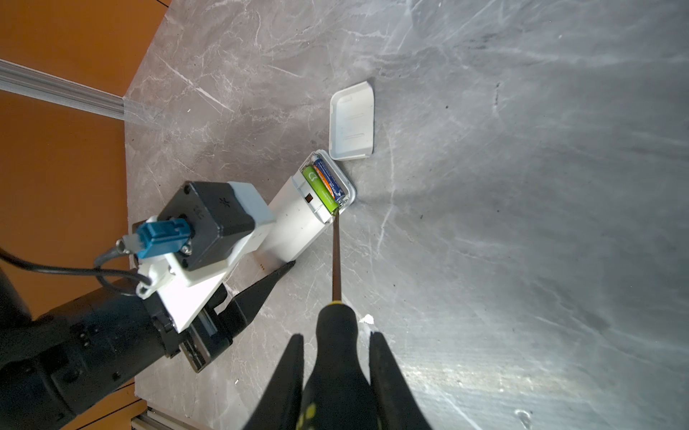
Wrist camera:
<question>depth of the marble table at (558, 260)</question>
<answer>The camera is 5.0 in from the marble table at (558, 260).</answer>
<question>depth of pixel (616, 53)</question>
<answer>The camera is 4.7 in from pixel (616, 53).</answer>
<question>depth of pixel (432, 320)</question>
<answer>The camera is 6.5 in from pixel (432, 320).</answer>
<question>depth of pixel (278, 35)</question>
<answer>The camera is 10.8 in from pixel (278, 35).</answer>
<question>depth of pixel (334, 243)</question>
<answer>The camera is 6.3 in from pixel (334, 243).</answer>
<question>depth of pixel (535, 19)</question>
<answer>The camera is 5.4 in from pixel (535, 19).</answer>
